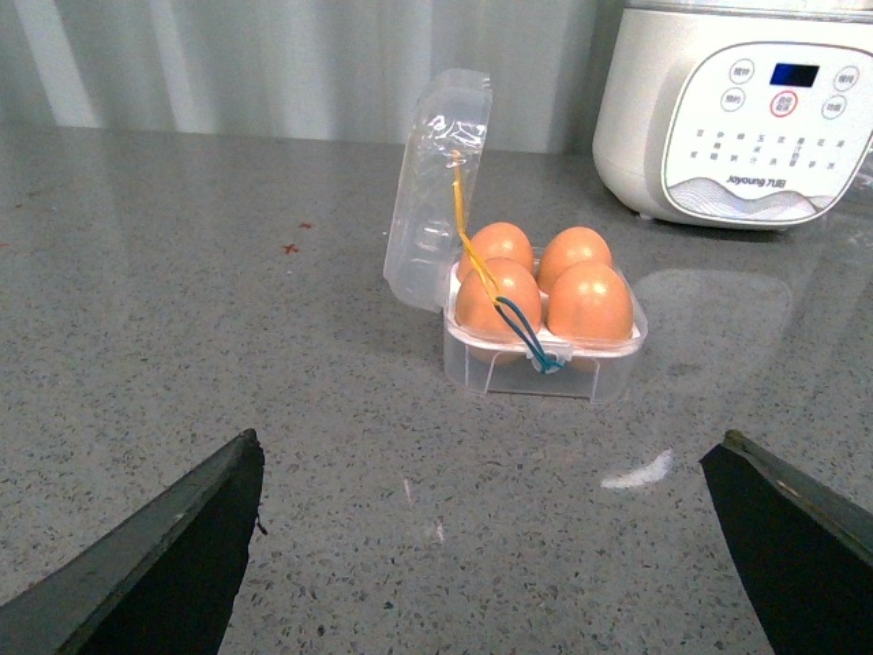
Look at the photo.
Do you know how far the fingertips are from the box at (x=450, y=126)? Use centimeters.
15.1 centimeters

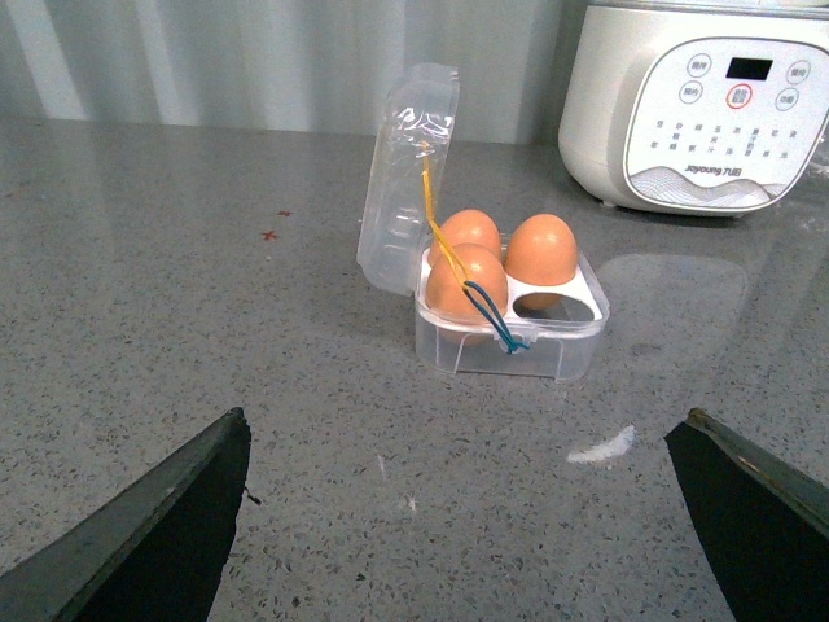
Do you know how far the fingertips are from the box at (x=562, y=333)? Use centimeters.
16.4 centimeters

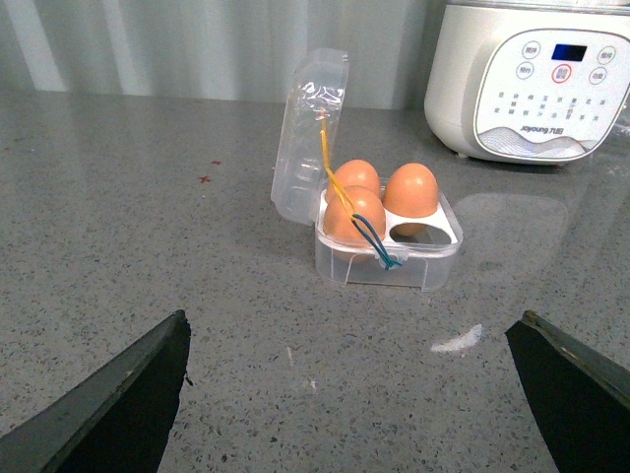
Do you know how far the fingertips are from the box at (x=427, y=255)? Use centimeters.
16.3 centimeters

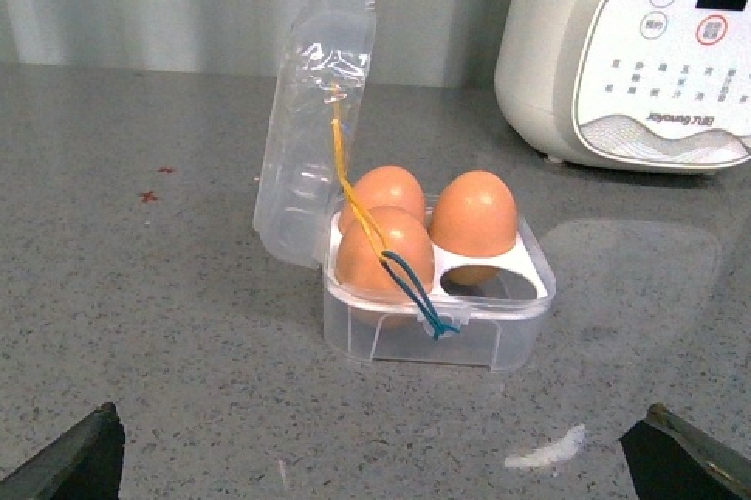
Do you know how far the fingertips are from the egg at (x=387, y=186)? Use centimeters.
20.2 centimeters

